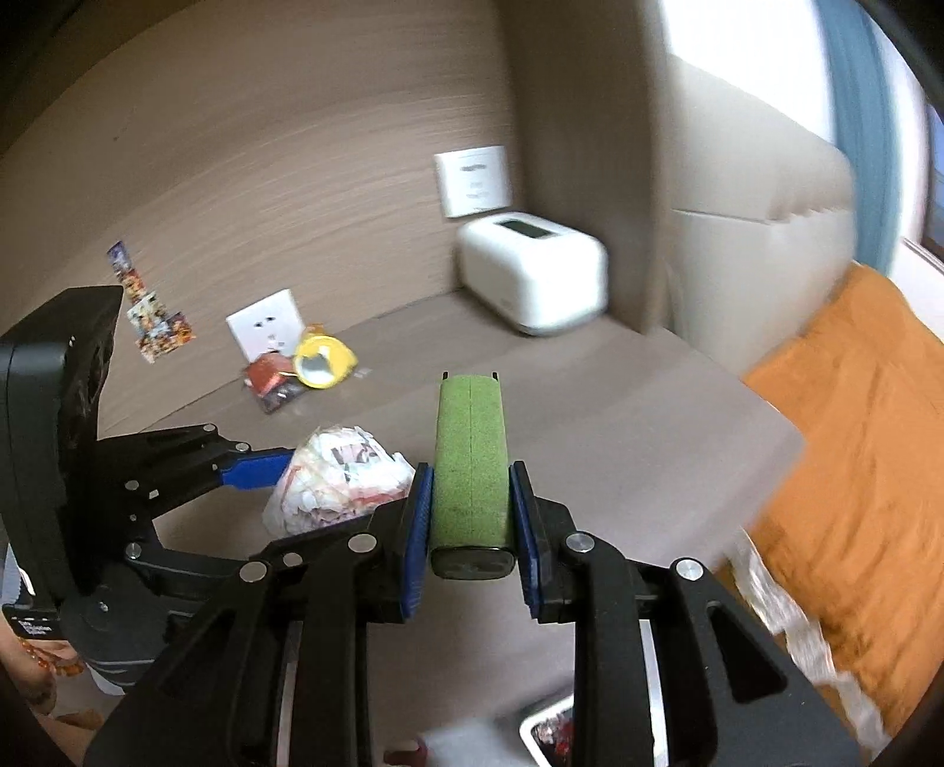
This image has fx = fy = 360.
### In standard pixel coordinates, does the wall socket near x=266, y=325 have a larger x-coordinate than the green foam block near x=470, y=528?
no

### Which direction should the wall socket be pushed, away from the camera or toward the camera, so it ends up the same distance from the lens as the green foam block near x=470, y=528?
toward the camera

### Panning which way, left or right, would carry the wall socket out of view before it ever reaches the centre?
right

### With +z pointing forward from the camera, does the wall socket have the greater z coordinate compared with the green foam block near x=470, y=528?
yes

